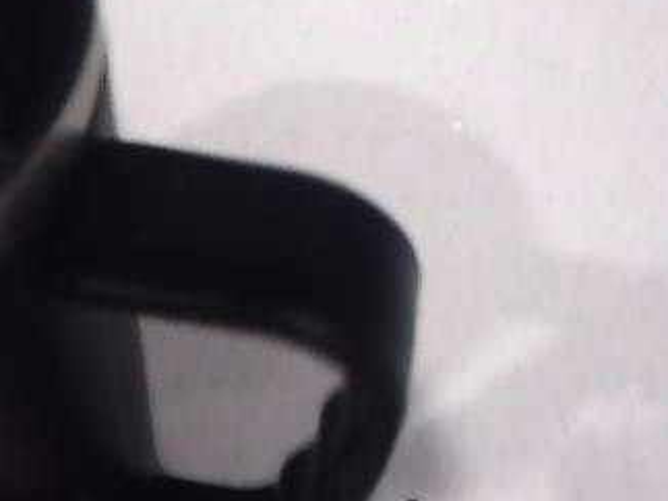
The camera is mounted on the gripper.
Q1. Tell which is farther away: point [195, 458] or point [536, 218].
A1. Point [536, 218]

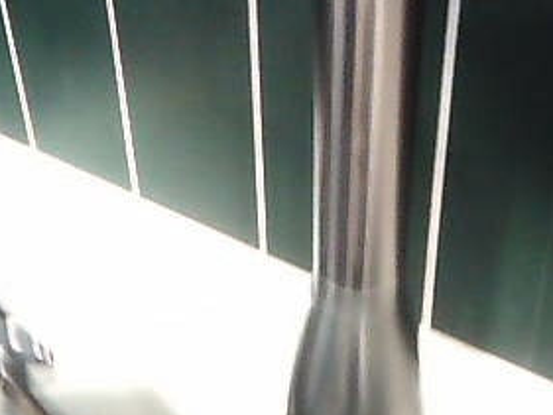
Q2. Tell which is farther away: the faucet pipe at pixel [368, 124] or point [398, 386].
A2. Point [398, 386]

